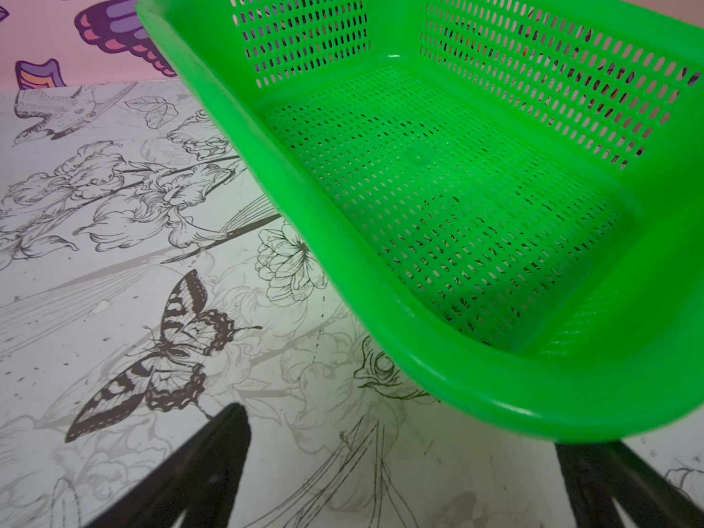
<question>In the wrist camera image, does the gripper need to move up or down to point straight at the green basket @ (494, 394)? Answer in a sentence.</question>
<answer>In image space, the end effector points at the green basket @ (494, 394) after moving up.</answer>
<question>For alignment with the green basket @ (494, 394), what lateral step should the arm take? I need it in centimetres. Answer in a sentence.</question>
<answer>Lining my fingers up with the green basket @ (494, 394) takes a sideways move of 2.0 cm right.</answer>
